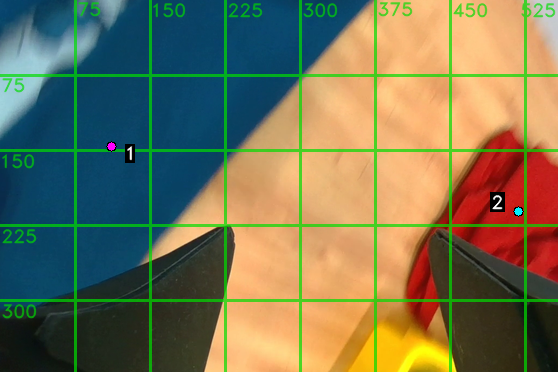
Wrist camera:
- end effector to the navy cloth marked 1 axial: 7.5cm.
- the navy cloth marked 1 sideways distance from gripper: Left 13.4cm.
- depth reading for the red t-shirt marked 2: 38.0cm.
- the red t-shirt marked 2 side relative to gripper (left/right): Right.
